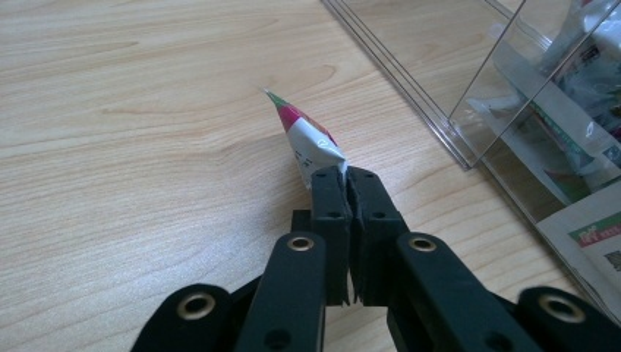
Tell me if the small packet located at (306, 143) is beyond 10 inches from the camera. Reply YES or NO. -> NO
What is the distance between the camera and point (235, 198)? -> 5.9 inches
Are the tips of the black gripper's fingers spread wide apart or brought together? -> The fingertips are brought together.
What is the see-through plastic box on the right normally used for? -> storing or organizing small items
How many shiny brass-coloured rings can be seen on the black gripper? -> There are four shiny brass-coloured rings.
